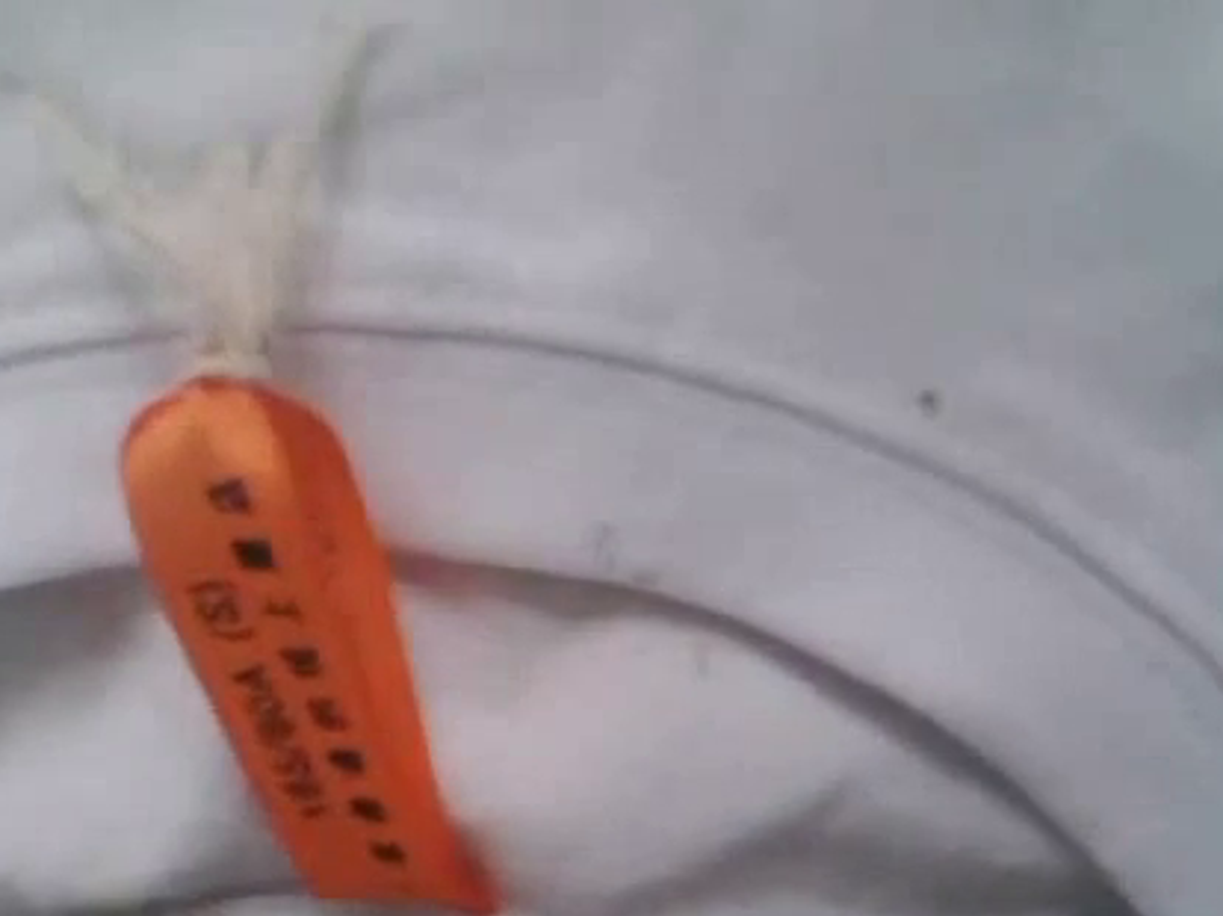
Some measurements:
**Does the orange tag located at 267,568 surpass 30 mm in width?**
nope

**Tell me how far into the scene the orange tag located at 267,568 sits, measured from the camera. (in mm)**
about 112 mm

